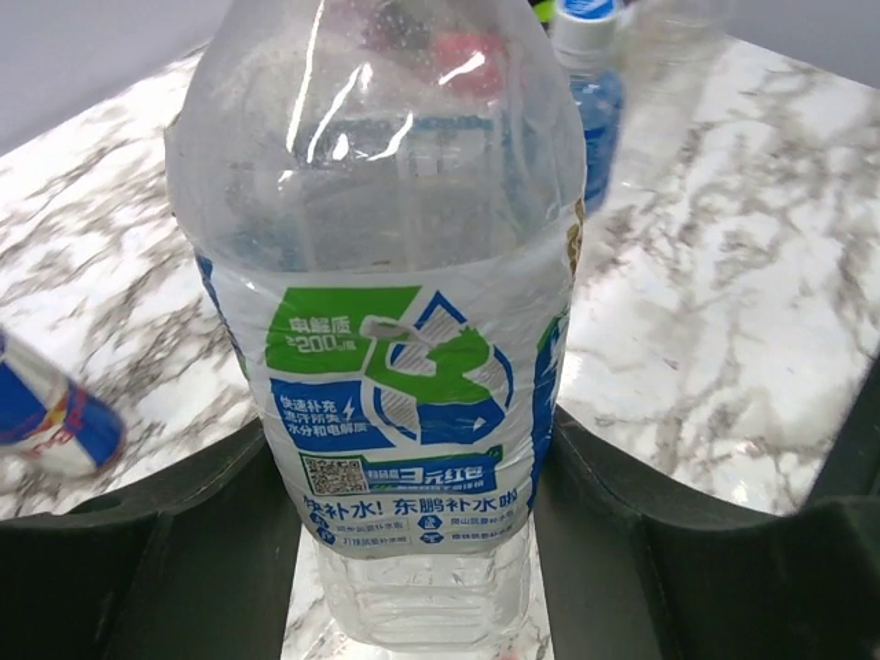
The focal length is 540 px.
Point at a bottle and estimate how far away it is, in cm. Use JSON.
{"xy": [374, 158], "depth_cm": 7.1}
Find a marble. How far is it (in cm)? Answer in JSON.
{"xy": [722, 337], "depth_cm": 39.1}
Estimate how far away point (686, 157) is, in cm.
48.8
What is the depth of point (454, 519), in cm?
10.4
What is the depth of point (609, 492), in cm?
8.1
